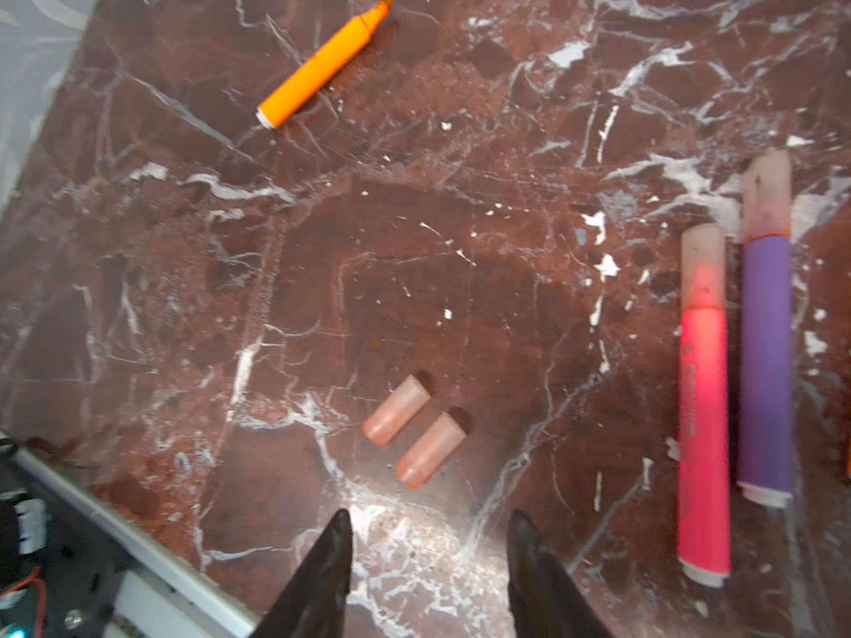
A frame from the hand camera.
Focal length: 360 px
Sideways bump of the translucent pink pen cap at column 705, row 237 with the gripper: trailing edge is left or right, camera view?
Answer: left
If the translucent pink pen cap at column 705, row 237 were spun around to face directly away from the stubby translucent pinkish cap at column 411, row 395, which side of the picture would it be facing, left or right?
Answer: right
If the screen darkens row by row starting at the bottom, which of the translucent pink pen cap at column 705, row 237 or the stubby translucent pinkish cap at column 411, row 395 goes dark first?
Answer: the stubby translucent pinkish cap
